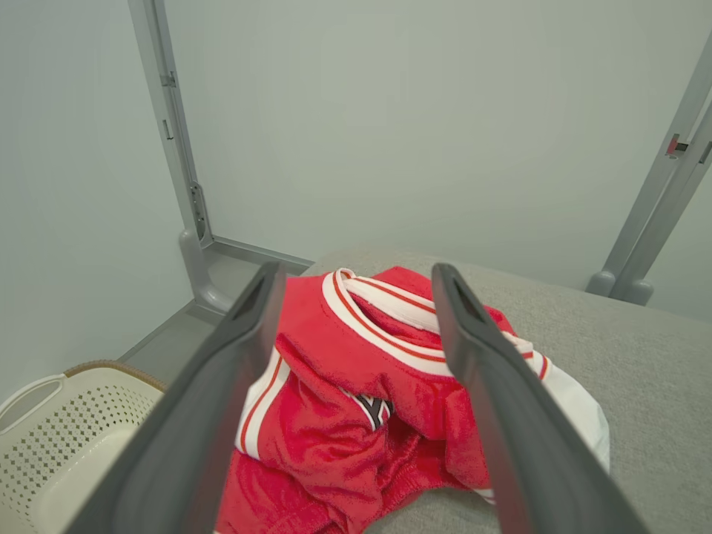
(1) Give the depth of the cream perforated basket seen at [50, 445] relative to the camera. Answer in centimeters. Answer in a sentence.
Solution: It's roughly 54.2 cm from the lens.
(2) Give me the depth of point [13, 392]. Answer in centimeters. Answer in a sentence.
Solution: I'd estimate 49.3 cm.
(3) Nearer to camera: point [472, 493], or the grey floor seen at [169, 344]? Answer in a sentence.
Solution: Point [472, 493] sits closer.
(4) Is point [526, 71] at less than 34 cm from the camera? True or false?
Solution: false
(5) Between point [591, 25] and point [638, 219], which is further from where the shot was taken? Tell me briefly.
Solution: point [638, 219]
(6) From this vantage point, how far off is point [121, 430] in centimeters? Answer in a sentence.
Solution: Its depth is about 62.9 cm.
